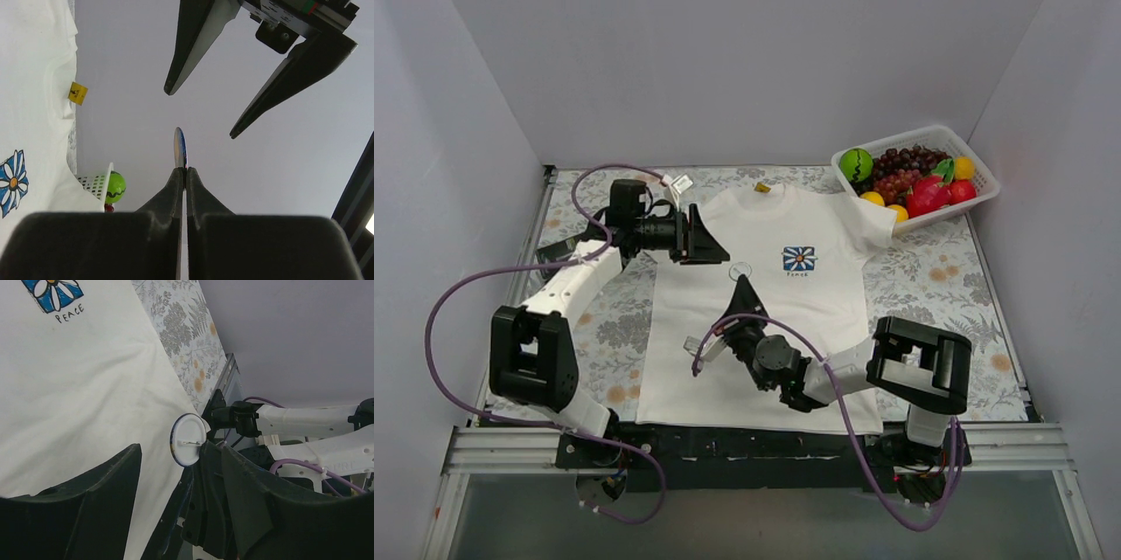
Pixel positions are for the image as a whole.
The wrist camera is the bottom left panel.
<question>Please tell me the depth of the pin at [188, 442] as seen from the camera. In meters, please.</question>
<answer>Approx. 0.184 meters.</answer>
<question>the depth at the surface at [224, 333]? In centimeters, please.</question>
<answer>Approx. 76.8 centimeters.</answer>
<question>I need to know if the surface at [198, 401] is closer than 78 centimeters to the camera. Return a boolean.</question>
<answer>True</answer>
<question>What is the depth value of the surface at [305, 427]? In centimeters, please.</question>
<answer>Approx. 46.8 centimeters.</answer>
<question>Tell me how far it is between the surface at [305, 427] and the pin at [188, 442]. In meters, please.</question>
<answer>Approx. 0.377 meters.</answer>
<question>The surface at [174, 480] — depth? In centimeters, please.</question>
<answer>Approx. 48.9 centimeters.</answer>
